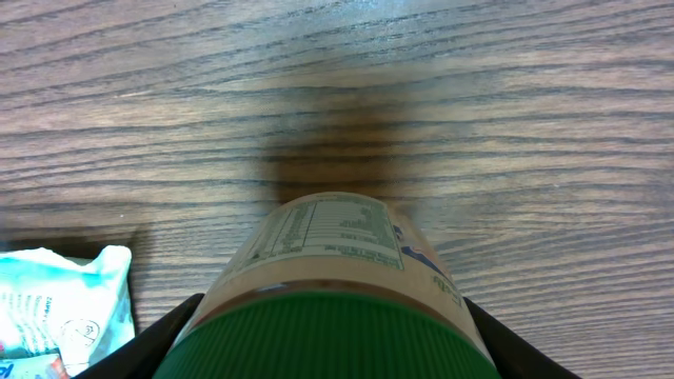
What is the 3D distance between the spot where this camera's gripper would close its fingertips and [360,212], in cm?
2.9

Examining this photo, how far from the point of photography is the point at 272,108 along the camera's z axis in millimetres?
129

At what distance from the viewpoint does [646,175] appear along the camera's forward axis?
0.131 metres

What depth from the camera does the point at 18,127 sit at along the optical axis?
13.4cm

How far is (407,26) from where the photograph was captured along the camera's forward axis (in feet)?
0.389

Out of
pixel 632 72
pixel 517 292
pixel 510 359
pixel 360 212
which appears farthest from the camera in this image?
pixel 517 292

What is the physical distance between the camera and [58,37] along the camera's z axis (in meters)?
0.123

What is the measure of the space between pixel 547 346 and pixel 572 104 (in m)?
0.110

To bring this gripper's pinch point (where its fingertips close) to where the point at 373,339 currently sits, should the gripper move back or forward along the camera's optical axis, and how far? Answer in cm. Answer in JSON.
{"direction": "back", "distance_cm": 3.8}

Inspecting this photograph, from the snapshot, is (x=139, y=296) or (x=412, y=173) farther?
(x=139, y=296)

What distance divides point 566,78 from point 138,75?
157 mm

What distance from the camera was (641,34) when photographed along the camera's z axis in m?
0.117

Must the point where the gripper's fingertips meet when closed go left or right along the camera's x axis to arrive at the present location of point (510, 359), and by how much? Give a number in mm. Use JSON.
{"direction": "right", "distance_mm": 32}

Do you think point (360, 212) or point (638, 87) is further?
point (638, 87)

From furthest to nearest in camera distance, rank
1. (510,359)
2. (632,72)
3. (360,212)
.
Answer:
(632,72), (360,212), (510,359)

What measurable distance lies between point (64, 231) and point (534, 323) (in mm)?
213

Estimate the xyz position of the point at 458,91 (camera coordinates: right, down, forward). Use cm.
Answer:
(4.6, -3.5, 12.4)

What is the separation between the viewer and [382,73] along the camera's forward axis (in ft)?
0.405

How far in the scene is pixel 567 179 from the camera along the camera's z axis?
133mm

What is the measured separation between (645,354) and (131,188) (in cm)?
24.0

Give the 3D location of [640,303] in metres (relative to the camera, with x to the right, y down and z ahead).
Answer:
(0.134, 0.051, 0.148)

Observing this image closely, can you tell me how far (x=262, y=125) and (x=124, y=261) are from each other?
7.4 centimetres

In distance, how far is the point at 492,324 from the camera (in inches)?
2.90

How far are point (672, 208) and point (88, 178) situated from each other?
236 millimetres

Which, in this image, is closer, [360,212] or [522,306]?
[360,212]

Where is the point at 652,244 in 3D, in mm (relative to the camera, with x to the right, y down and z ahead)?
(131, 23, 140)

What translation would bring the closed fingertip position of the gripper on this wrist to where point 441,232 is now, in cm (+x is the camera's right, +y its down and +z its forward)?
(4.5, -1.7, 4.7)
